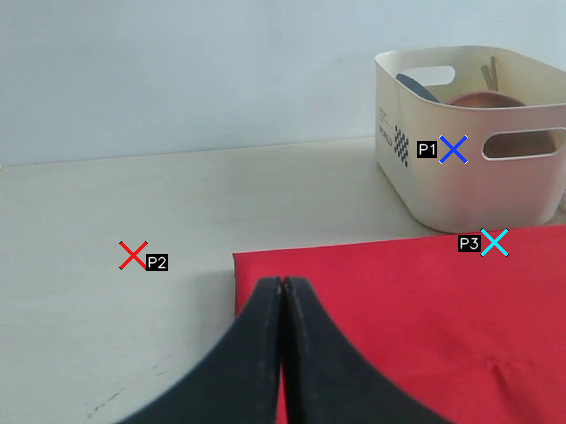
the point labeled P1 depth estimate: 40.7 cm
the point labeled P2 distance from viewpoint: 45.6 cm
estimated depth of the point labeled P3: 42.6 cm
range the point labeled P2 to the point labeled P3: 36.3 cm
